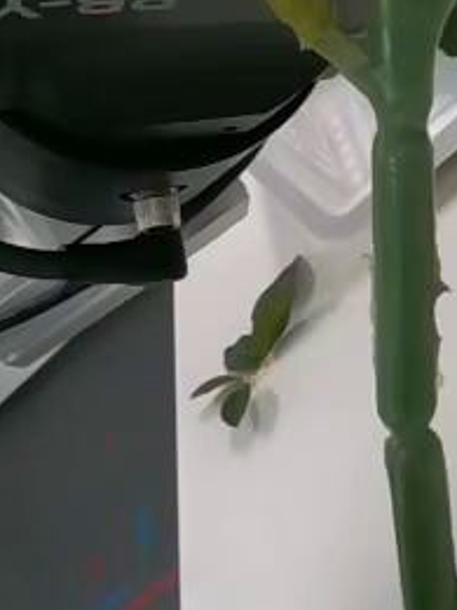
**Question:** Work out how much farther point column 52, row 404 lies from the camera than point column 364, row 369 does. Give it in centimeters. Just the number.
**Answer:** 244

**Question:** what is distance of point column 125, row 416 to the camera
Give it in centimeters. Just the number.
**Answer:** 261

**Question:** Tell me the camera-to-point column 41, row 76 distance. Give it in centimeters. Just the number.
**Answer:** 15

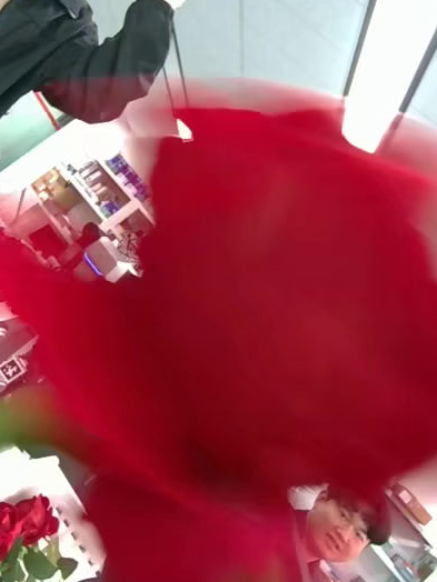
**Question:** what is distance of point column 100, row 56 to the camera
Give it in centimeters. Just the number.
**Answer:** 84

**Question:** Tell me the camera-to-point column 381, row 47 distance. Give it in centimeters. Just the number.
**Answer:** 186

